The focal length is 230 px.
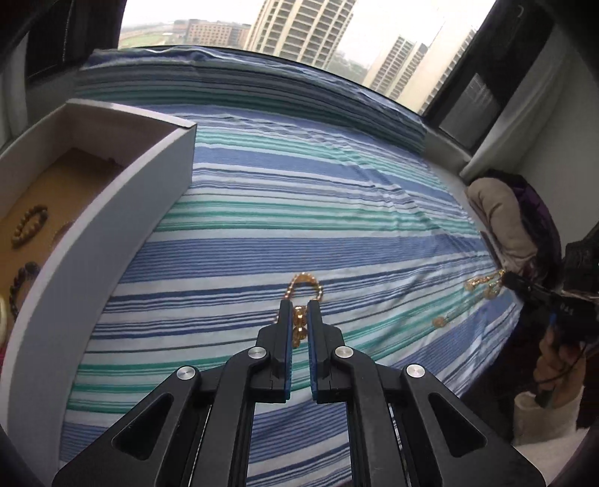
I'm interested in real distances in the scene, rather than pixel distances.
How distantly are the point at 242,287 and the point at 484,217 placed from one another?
38.53 inches

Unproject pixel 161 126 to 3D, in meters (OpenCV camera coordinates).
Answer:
(-0.165, -0.147, 0.217)

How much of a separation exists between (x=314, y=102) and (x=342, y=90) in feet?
0.324

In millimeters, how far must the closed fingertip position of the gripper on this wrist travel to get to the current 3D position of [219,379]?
72

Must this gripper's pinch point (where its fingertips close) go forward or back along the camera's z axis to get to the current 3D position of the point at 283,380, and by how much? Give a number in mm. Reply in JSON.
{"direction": "back", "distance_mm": 63}

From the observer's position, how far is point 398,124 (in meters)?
0.683

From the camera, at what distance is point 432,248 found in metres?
0.434

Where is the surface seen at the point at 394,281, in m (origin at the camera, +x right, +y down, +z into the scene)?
(0.150, 0.053, 0.334)

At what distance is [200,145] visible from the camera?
358mm

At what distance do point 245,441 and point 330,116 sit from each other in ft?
2.375

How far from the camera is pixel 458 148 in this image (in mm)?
916

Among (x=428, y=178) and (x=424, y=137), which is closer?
(x=428, y=178)

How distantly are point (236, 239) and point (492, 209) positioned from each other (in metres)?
0.958

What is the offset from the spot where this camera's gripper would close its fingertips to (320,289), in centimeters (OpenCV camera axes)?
(2.8, 1.7, 15.0)

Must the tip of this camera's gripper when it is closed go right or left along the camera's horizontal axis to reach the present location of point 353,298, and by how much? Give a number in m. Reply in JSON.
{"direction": "right", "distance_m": 0.073}

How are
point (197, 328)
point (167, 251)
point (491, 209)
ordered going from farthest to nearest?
1. point (491, 209)
2. point (167, 251)
3. point (197, 328)

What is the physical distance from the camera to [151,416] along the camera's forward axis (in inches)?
1.77

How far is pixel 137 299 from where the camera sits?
0.630 feet

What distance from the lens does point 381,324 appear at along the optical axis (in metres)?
0.280

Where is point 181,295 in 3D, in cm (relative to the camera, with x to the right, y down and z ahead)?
(-12.0, 4.9, 21.4)

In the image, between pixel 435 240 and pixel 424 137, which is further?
pixel 424 137

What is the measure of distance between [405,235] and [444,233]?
16.1 centimetres

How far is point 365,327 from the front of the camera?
0.272m

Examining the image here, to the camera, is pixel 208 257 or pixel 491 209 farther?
pixel 491 209

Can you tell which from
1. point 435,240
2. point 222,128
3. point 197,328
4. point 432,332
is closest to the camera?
point 197,328

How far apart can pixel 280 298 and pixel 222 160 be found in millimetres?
250

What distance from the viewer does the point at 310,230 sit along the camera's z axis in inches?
13.10
